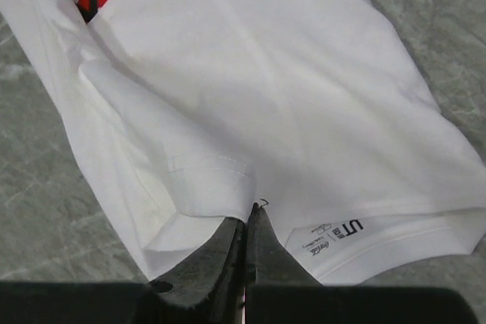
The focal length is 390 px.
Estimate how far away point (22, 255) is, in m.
0.384
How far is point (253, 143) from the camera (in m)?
0.299
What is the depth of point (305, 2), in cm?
27.3
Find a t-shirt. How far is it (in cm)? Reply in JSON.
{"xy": [222, 70], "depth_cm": 29.7}
